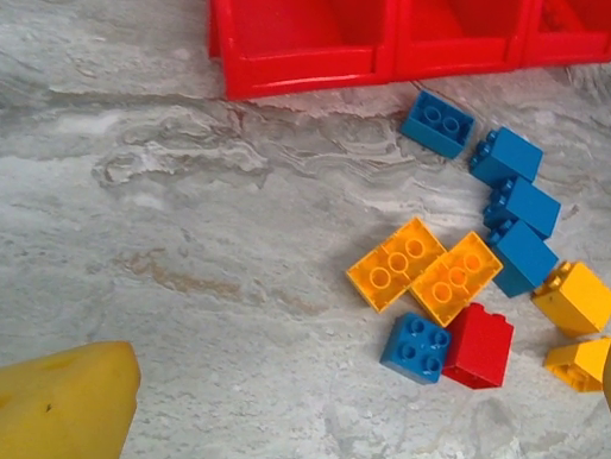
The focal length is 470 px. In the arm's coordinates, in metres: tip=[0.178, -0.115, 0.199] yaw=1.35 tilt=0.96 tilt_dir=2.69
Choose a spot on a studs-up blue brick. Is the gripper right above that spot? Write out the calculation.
Studs-up blue brick: at (416, 350)
Going straight down, the gripper lands at: (262, 405)
Error right in the image ~ 0.082 m
Error up in the image ~ 0.030 m
Image right, in the arm's axes = (cos(yaw), sin(yaw)) = (cos(1.35), sin(1.35)) = (0.219, 0.976)
Image up, in the arm's axes = (-sin(yaw), cos(yaw)) = (-0.976, 0.219)
Move = error right * image right + error up * image up = 0.082 * (0.219, 0.976) + 0.030 * (-0.976, 0.219) = (-0.011, 0.087) m
Target = tip + move = (0.178, -0.115) + (-0.011, 0.087) = (0.167, -0.028) m
Distance to move = sqrt((-0.011)**2 + 0.087**2) = 0.088 m
Lined up (within 0.02 m)? 0.088 >= 0.02, so no
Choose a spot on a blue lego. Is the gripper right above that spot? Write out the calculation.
Blue lego: at (505, 155)
Going straight down, the gripper lands at: (262, 405)
Error right in the image ~ 0.156 m
Error up in the image ~ 0.169 m
Image right, in the arm's axes = (cos(yaw), sin(yaw)) = (cos(1.35), sin(1.35)) = (0.219, 0.976)
Image up, in the arm's axes = (-sin(yaw), cos(yaw)) = (-0.976, 0.219)
Move = error right * image right + error up * image up = 0.156 * (0.219, 0.976) + 0.169 * (-0.976, 0.219) = (-0.131, 0.189) m
Target = tip + move = (0.178, -0.115) + (-0.131, 0.189) = (0.047, 0.074) m
Distance to move = sqrt((-0.131)**2 + 0.189**2) = 0.230 m
Lined up (within 0.02 m)? 0.230 >= 0.02, so no
